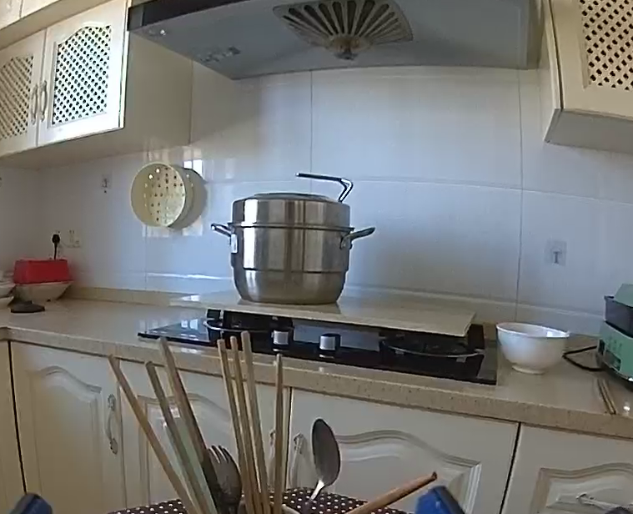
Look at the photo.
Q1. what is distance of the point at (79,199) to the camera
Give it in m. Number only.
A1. 1.81

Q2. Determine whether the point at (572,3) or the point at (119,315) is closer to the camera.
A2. point at (572,3)

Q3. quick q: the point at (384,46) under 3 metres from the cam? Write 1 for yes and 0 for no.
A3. 1

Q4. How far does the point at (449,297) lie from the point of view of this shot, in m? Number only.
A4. 1.35

